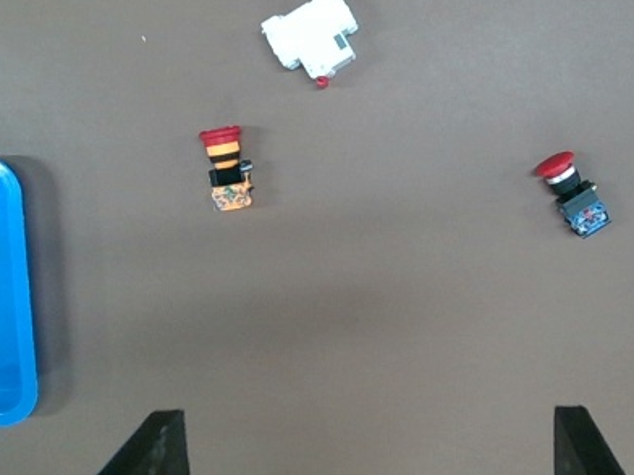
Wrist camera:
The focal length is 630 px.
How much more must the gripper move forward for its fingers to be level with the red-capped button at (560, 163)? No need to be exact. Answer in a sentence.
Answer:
Projected onto the approach axis, the distance from the fingertips to the red-capped button at (560, 163) comes to 17 inches.
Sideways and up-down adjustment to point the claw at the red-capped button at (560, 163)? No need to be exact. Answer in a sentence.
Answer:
For the TCP to aim directly at the red-capped button at (560, 163), the required in-plane correction is 6 inches right and 1 inch up.
